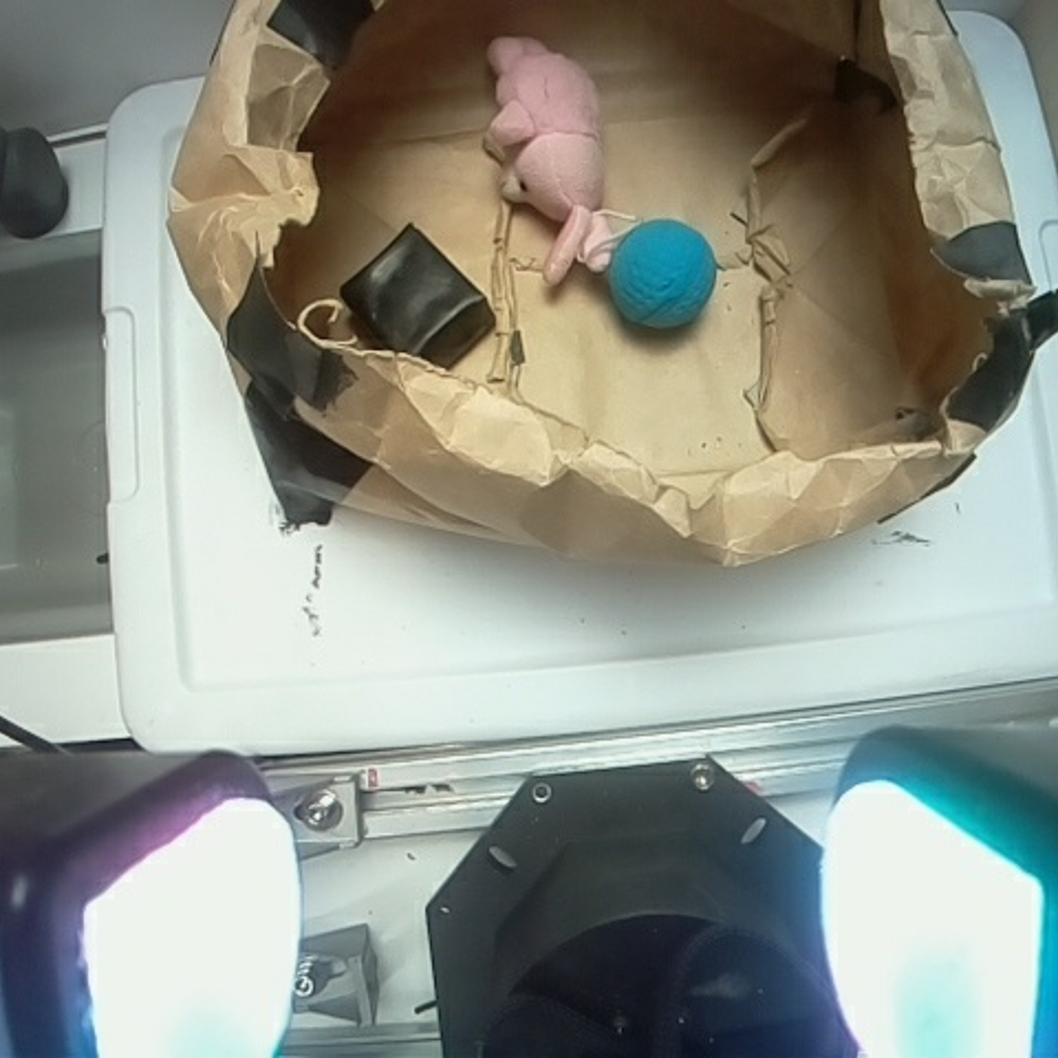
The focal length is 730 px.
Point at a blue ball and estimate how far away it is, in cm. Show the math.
Position in the image: (664, 263)
Edges: (609, 274), (715, 274)
Size in pixels = 715 - 609 = 106 px
True size ≈ 4.0 cm
Depth = focal length · true size / size in pixels = 730 · 4.0 / 106 = 27.5 cm
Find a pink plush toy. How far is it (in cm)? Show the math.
Position in the image: (545, 131)
Edges: (506, 163), (600, 153)
Size in pixels = √((600 - 506)² + (163 - 153)²) = 95 px
True size ≈ 3.8 cm
Depth = focal length · true size / size in pixels = 730 · 3.8 / 95 = 29.2 cm
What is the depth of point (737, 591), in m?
0.29
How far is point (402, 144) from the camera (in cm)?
30.9
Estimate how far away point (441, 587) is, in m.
0.30
